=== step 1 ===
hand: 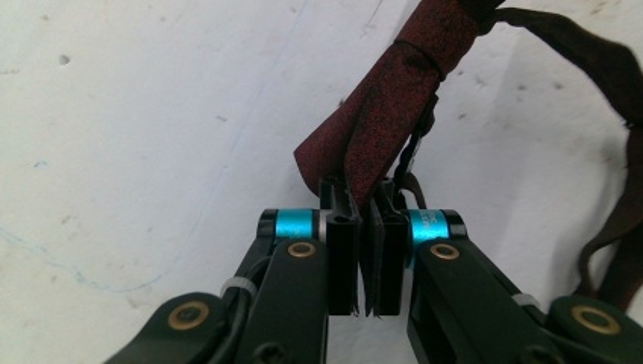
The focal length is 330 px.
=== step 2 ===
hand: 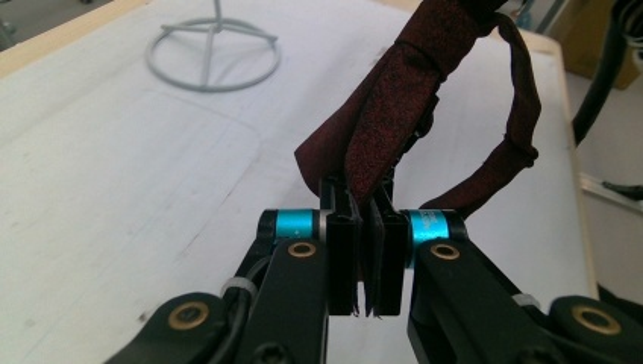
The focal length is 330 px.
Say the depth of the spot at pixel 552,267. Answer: 24 centimeters
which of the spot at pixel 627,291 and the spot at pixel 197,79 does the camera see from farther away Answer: the spot at pixel 627,291
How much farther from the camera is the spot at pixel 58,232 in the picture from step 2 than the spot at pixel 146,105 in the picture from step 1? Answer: 5 centimeters
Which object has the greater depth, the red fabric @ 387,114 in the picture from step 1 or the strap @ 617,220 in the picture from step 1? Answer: the strap
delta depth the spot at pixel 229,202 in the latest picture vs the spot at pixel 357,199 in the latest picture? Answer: 15 centimeters
